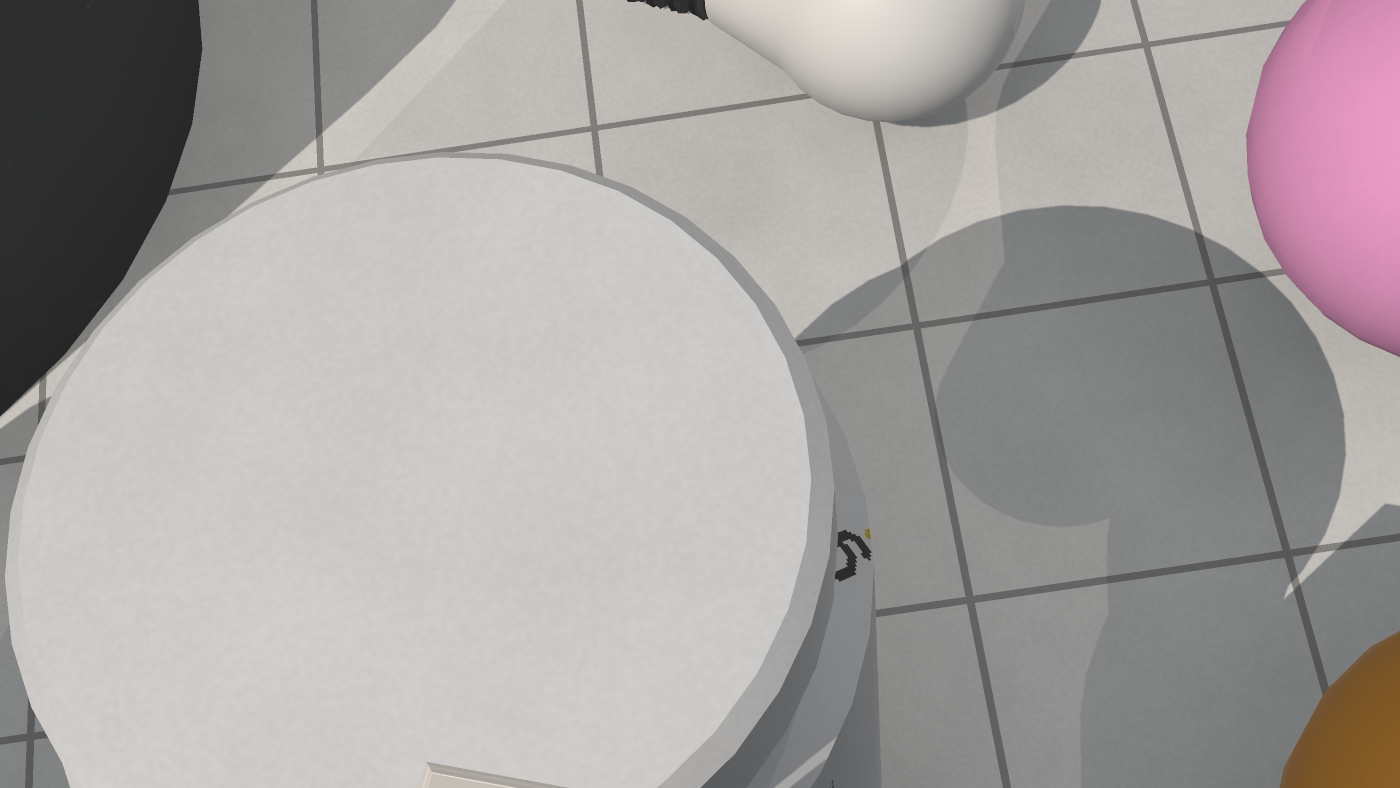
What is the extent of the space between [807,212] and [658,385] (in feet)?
0.56

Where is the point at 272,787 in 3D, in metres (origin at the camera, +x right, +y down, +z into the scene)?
(-0.036, 0.033, 0.175)

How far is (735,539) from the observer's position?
182 mm

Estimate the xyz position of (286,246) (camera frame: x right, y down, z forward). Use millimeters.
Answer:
(-40, -14, 200)

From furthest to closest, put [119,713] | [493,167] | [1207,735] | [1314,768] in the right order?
[1207,735] > [1314,768] > [493,167] > [119,713]

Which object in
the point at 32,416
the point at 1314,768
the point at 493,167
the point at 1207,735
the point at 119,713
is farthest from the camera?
the point at 32,416

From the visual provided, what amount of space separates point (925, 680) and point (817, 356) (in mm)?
59

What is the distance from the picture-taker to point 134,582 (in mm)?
185

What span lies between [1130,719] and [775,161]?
0.12 m

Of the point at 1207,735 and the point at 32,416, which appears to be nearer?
the point at 1207,735

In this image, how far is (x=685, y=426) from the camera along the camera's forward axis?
188mm

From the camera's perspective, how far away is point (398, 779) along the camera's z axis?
0.17 m

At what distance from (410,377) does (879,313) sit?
0.16m

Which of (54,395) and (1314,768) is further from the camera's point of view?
(1314,768)

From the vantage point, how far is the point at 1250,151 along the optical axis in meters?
0.32

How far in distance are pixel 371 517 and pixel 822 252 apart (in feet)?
0.58

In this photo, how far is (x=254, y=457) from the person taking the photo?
0.623 feet

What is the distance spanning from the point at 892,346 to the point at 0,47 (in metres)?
0.15

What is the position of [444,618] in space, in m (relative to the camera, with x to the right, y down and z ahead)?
(-0.022, 0.020, 0.181)

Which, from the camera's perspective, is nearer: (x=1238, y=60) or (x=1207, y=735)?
(x=1207, y=735)

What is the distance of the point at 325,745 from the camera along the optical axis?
0.18 metres

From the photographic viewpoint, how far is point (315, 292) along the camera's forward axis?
0.649 feet

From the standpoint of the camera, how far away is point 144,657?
182 mm
